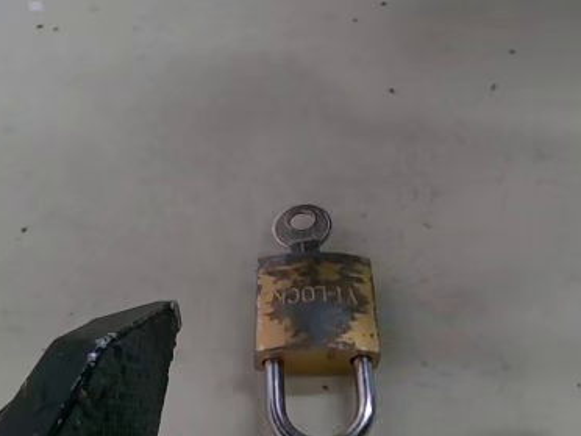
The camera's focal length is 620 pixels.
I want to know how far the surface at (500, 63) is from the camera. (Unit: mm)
183 mm or so.
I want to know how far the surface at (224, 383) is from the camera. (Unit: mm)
113 mm or so.
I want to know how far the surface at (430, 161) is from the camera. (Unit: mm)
154 mm or so.
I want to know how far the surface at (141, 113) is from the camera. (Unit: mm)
163 mm or so.
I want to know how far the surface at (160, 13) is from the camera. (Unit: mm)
193 mm or so.
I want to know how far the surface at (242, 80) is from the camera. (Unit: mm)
173 mm or so.
